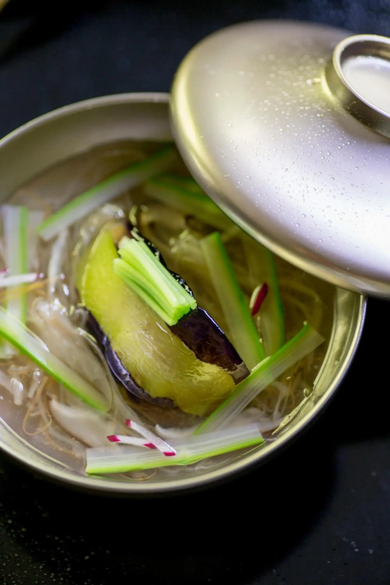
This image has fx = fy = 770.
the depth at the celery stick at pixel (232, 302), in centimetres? 24.9 cm or so.
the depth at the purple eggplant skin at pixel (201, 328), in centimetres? 22.2 cm or so.
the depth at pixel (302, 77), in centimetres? 23.4 cm or so.
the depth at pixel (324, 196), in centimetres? 21.6 cm or so.
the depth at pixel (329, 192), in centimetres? 21.6 cm or so.
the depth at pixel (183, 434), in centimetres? 23.0 cm or so.
